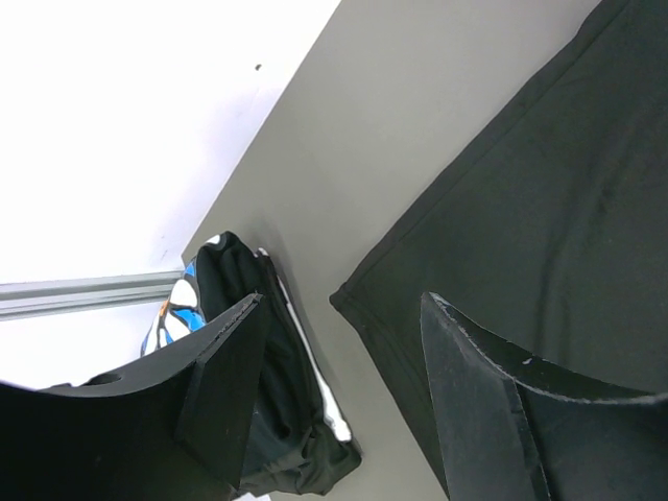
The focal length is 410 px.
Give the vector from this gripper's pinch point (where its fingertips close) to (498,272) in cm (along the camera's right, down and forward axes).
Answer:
(9.7, -0.6, 10.2)

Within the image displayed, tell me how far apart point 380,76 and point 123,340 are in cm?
43.5

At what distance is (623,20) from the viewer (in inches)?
7.92

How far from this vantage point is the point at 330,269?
35.5 cm

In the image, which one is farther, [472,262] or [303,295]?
[303,295]

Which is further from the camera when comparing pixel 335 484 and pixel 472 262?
pixel 335 484

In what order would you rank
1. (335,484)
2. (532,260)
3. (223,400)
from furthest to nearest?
(335,484) → (532,260) → (223,400)

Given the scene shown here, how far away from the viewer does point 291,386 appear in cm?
32.6

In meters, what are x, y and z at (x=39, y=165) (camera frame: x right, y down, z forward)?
(-0.253, -0.072, 0.340)

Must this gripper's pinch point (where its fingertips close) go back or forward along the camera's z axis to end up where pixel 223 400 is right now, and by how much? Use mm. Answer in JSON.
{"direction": "back", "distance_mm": 50}

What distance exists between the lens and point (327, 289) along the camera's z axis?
0.357 metres

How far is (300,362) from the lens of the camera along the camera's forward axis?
1.126 feet

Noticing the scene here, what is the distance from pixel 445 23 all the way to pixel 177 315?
32.6cm

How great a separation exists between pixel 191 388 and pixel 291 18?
1.098 ft

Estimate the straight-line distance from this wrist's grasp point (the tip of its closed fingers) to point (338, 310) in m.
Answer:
0.182

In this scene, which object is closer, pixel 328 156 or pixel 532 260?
pixel 532 260

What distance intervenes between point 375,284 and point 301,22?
0.226 meters

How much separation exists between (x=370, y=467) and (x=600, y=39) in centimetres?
33.0

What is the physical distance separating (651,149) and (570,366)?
0.120 metres

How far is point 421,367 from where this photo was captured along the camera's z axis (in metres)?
0.293

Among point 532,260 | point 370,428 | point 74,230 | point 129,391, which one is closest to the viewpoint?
point 129,391

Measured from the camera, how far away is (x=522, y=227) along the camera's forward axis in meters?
0.240

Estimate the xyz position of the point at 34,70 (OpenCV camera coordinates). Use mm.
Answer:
(-210, -125, 279)

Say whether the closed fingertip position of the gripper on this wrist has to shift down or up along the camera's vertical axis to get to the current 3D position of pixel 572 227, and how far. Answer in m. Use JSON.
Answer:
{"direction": "up", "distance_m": 0.032}

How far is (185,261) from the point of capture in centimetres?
54.4

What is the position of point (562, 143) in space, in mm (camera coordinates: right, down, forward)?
(123, -59, 223)

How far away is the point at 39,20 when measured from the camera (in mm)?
256
